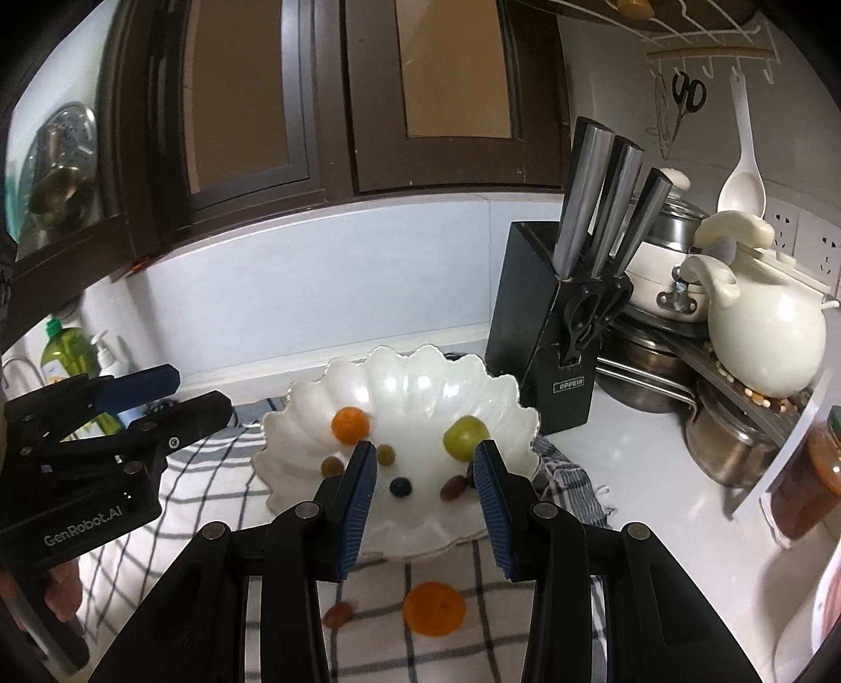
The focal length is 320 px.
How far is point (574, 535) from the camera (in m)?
0.064
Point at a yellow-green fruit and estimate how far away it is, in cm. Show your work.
Position in the image: (468, 430)
Edge pixels: (451, 455), (479, 419)
Span in pixels = sqrt((479 - 451)**2 + (455 - 419)**2) = 46 px
True span ~ 4.8 cm
Depth = focal length * true span / span in pixels = 320 * 4.8 / 46 = 33.4 cm
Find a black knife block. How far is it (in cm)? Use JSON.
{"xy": [526, 340], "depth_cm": 32.2}
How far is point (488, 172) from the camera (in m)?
0.430
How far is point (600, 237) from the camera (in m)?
0.223
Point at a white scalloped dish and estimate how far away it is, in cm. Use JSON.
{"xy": [413, 397], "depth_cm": 41.0}
